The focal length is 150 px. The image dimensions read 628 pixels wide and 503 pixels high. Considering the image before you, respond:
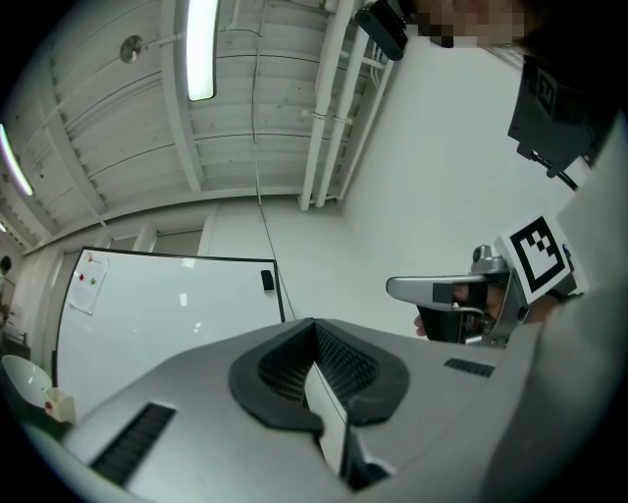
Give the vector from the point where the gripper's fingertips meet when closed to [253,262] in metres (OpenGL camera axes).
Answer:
(-0.351, -0.022, -0.692)

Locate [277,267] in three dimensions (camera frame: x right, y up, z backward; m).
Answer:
(-0.217, -0.106, -0.849)

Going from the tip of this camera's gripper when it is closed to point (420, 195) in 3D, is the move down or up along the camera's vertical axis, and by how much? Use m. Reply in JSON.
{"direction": "up", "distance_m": 0.413}

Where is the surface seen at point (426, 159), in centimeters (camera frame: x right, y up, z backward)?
(72.7, 58.4, -73.9)

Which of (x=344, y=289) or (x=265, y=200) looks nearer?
(x=344, y=289)

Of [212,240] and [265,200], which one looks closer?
[212,240]

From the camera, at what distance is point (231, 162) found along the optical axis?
4.393 feet

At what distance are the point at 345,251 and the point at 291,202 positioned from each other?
0.892 m

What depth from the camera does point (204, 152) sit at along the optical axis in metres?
1.151

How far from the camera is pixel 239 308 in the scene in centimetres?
63.4

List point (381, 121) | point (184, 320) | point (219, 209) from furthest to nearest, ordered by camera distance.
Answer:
point (219, 209) > point (381, 121) > point (184, 320)

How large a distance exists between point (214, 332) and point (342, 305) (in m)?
0.913

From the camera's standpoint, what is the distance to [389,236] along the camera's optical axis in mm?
1146

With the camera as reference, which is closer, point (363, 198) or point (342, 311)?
point (342, 311)

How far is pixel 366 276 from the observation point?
1348 millimetres

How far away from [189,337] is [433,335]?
0.790 m

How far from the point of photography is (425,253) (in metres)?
0.854

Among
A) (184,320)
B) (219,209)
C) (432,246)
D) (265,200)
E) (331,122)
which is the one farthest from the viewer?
(265,200)

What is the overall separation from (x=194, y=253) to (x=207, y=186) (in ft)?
2.496

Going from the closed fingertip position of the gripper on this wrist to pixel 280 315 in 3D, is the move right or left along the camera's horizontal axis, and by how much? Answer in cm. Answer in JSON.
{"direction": "left", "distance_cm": 17.8}

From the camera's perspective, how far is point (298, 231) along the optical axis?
1.516 meters

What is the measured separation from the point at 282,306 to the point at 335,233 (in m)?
1.068

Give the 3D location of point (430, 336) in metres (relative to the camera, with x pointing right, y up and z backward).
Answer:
(0.147, -0.110, -0.144)

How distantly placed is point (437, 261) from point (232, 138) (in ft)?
6.550

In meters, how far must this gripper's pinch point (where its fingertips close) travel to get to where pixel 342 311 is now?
1.114

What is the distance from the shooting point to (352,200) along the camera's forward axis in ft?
5.164

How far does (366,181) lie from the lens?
1326 millimetres
